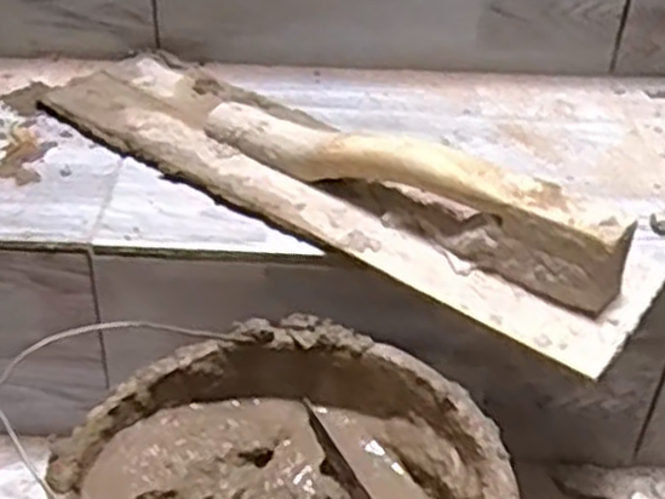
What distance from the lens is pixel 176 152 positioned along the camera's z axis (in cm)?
65.5

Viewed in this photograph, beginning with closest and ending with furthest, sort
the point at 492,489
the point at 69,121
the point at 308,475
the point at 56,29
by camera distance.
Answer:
the point at 492,489
the point at 308,475
the point at 69,121
the point at 56,29

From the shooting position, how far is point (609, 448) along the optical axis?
0.692 meters

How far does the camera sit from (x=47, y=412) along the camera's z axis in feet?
2.182

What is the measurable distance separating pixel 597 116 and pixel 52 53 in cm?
48.0

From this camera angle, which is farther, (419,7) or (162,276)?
(419,7)

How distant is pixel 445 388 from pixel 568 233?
114 millimetres

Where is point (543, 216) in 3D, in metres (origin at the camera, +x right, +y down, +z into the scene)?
(0.121, -0.019, 0.525)

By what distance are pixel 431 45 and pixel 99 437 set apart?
452mm

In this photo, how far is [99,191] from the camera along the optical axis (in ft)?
2.081

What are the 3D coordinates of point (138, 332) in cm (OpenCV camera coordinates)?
(-13.9, 6.0, 64.0)

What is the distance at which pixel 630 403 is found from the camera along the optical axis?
66.9cm

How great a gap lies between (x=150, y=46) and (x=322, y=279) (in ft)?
1.084

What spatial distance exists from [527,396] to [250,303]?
21.7 cm

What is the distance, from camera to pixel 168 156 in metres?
0.654

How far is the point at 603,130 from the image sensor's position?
0.727m

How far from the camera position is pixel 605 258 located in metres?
0.514

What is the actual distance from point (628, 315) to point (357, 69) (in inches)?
14.14

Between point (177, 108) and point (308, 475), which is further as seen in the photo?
point (177, 108)

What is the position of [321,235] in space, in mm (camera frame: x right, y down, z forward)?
(-7, -9, 589)

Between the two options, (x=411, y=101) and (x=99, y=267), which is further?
(x=411, y=101)

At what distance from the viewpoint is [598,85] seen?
791 millimetres

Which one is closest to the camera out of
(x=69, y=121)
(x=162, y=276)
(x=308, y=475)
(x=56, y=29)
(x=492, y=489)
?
(x=492, y=489)
